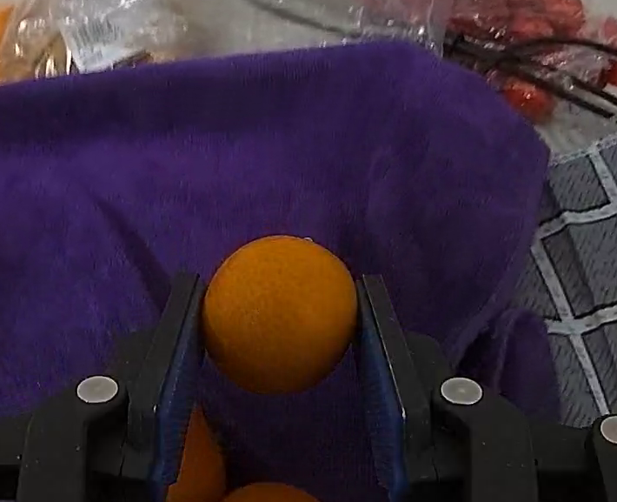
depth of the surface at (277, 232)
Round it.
Roughly 18 cm.
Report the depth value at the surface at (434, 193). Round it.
It's roughly 16 cm from the lens.
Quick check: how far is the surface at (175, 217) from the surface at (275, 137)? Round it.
Somewhere around 5 cm.
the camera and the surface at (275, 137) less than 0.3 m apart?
Yes.
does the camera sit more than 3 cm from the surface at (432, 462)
Yes.
